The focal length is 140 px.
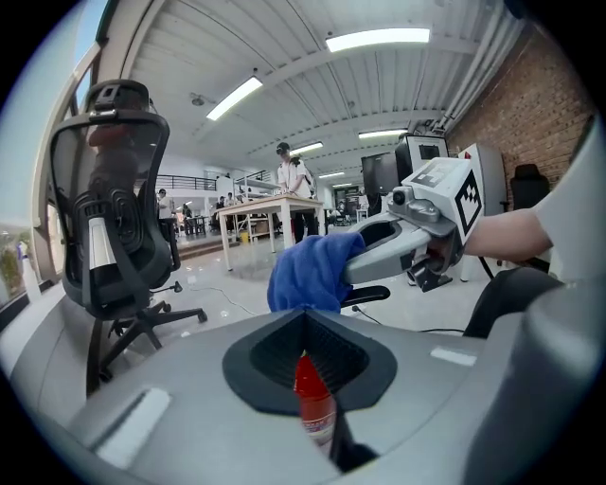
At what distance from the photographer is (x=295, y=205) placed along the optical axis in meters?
1.317

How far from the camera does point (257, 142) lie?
11.271 ft

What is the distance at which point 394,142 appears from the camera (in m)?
3.575

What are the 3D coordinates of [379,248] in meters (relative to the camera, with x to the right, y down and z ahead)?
(0.074, 0.008, 0.126)

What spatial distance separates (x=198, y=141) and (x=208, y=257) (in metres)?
2.993

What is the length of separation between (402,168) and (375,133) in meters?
2.545

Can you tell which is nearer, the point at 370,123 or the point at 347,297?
the point at 347,297

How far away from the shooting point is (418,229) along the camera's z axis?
0.396ft

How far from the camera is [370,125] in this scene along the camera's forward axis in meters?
2.872

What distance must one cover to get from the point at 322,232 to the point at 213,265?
1.650 meters

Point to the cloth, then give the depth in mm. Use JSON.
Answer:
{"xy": [311, 272], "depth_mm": 125}

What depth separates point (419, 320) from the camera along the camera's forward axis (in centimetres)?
56.2

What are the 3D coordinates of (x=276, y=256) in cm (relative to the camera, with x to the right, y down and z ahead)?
(-38.3, 24.9, 219.3)

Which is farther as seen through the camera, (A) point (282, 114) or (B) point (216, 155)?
(B) point (216, 155)

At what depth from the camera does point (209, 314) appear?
0.785m

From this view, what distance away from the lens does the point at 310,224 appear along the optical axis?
222.0 centimetres

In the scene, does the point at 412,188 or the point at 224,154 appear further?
the point at 224,154

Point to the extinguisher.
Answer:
[312, 399]

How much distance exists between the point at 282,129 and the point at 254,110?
956 millimetres
